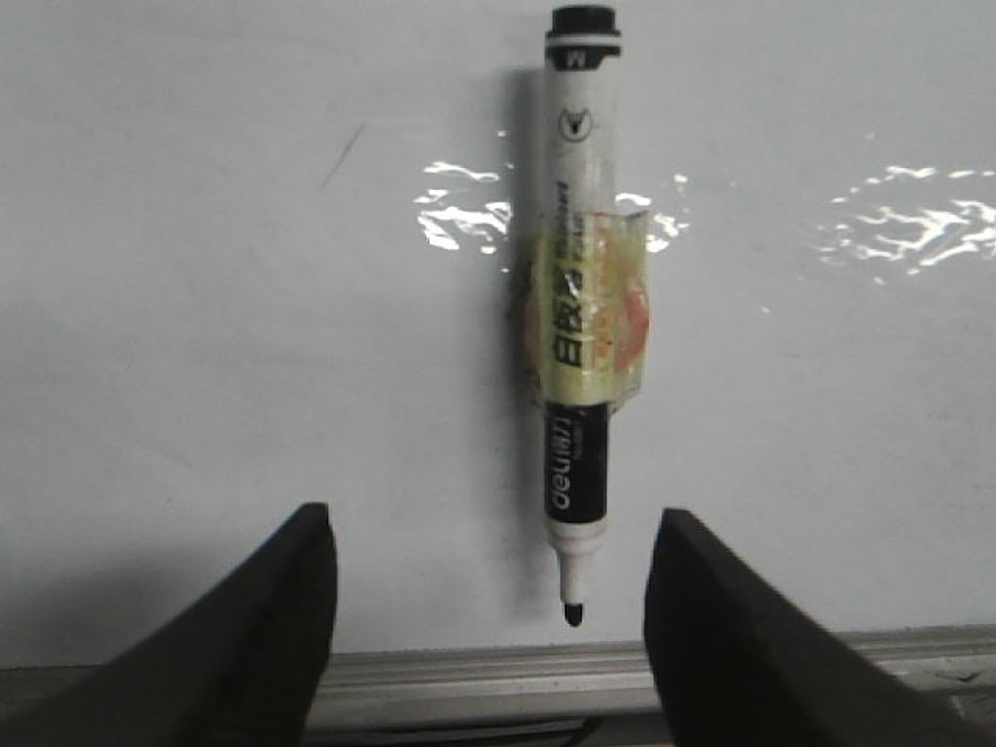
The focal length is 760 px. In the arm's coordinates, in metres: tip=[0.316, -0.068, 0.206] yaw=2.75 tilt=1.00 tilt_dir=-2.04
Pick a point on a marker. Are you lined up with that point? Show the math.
Marker: at (582, 39)
Spot straight below the gripper: (431, 706)
Error right in the picture ≈ 0.011 m
Error up in the picture ≈ 0.096 m
Picture right, in the arm's axes = (cos(yaw), sin(yaw)) = (cos(2.75), sin(2.75)) = (-0.924, 0.382)
Picture up, in the arm's axes = (-sin(yaw), cos(yaw)) = (-0.382, -0.924)
Move = error right × picture right + error up × picture up = 0.011 × (-0.924, 0.382) + 0.096 × (-0.382, -0.924) = (-0.047, -0.085) m
Goal = tip + move = (0.316, -0.068) + (-0.047, -0.085) = (0.269, -0.153) m
Distance to move = √((-0.047)² + (-0.085)²) = 0.097 m
Lined up (within 0.02 m)? 0.097 ≥ 0.02, so no
